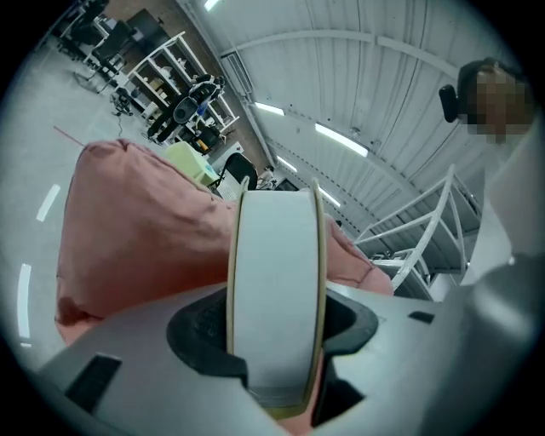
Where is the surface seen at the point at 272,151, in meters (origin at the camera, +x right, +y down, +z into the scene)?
(-0.018, -2.834, 5.135)

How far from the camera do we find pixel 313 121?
2.691 m

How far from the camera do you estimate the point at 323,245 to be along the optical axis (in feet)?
0.262

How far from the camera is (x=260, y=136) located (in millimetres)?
4619

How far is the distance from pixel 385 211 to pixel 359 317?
4195mm

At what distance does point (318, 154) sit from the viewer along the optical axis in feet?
11.958

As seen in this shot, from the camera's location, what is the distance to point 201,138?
3.131m

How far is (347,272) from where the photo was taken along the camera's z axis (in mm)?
465

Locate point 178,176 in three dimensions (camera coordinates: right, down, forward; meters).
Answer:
(-0.089, -0.039, 0.103)

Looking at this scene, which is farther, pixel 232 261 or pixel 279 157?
pixel 279 157

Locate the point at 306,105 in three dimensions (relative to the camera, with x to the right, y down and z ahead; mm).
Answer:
(793, -2658, 2424)

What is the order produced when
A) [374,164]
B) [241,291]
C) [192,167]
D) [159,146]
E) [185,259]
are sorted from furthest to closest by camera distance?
[374,164]
[159,146]
[192,167]
[185,259]
[241,291]

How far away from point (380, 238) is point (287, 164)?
446.6 cm

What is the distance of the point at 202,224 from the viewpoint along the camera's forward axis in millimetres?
121

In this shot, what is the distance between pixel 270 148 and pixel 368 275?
18.424ft

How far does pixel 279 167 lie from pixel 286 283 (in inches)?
223.56

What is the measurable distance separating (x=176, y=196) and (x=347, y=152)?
3.542 metres

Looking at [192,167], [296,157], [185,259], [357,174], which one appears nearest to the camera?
[185,259]

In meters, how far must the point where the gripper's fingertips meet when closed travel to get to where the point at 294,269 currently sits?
0.040

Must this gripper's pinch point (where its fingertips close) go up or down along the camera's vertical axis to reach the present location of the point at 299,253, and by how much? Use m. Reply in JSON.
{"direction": "up", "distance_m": 0.031}

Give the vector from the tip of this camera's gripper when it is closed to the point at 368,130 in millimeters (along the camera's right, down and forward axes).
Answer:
(1743, -1646, 1661)

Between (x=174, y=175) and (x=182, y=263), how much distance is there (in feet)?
0.267

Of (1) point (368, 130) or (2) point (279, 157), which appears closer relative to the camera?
(1) point (368, 130)

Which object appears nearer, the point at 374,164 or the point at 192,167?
the point at 192,167

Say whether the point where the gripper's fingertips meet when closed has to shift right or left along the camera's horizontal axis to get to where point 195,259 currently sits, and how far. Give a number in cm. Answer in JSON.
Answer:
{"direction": "left", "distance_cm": 8.4}

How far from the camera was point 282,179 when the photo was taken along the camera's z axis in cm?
523.2

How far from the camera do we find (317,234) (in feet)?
0.271
